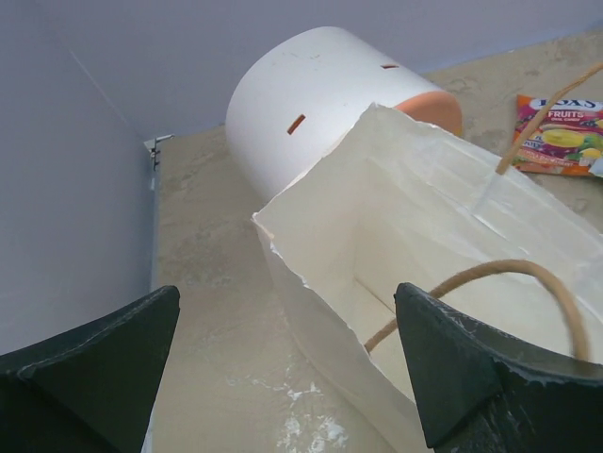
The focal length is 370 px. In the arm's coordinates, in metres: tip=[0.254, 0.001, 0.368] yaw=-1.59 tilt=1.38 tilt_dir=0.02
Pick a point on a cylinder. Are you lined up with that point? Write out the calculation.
Cylinder: at (308, 90)
Spot straight below the gripper: (347, 398)
Gap right in the picture: about -0.005 m
Gap up in the picture: about 0.244 m
Picture right, in the arm's axes = (cos(yaw), sin(yaw)) = (cos(-1.59), sin(-1.59)) = (-0.019, -1.000)
Picture up, in the arm's axes = (-sin(yaw), cos(yaw)) = (1.000, -0.019)
Move = gap right * picture right + gap up * picture up = -0.005 * (-0.019, -1.000) + 0.244 * (1.000, -0.019) = (0.244, 0.000) m
Goal = tip + move = (0.254, 0.001) + (0.244, 0.000) = (0.498, 0.001) m
Distance to move = sqrt(0.244^2 + 0.000^2) = 0.244 m
Lined up (within 0.02 m)? 0.244 >= 0.02, so no
